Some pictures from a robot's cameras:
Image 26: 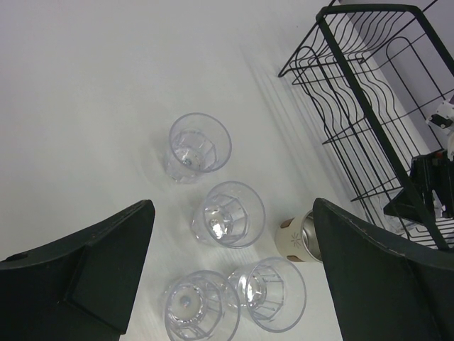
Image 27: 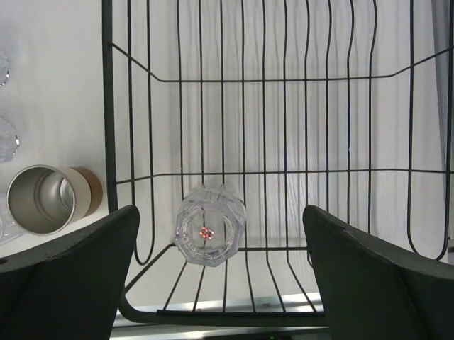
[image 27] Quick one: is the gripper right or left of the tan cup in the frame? right
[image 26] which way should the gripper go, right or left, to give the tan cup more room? left
